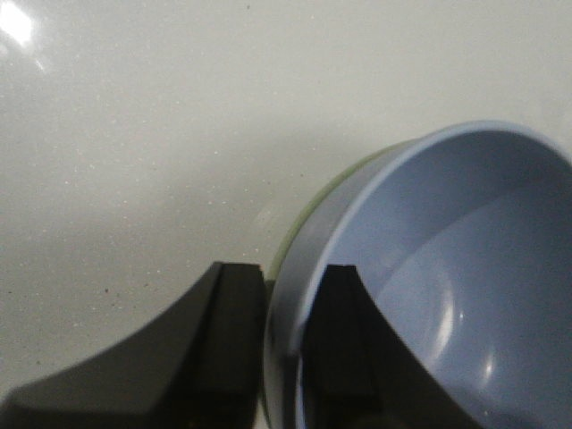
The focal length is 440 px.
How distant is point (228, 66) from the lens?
0.198m

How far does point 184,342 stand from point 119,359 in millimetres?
10

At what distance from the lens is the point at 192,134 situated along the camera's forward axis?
7.61 inches

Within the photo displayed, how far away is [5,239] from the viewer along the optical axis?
17.8 centimetres

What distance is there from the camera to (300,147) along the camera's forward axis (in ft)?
0.657

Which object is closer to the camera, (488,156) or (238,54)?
(488,156)

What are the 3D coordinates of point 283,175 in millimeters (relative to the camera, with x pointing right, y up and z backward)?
(-1, 9, -198)

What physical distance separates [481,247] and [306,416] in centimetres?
12.5

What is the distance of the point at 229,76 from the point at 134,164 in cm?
5.7

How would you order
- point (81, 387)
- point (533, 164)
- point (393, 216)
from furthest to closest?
point (393, 216) > point (533, 164) > point (81, 387)

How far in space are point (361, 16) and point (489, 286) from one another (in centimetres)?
13.6

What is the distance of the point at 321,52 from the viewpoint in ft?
0.676

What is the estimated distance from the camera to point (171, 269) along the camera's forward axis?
0.617ft

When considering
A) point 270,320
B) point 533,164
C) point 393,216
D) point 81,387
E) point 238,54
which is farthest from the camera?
point 238,54

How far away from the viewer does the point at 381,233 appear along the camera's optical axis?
0.180 metres

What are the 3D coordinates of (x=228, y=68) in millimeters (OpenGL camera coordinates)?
(-26, 57, -198)

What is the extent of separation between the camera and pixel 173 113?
0.632ft

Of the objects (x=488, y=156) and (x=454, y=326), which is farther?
(x=454, y=326)

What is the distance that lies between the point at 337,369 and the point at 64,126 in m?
0.160

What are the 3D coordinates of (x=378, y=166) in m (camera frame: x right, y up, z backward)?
(0.035, 0.011, -0.165)

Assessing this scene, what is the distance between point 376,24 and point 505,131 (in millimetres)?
96

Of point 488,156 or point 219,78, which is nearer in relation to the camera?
point 488,156

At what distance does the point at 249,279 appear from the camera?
104 mm
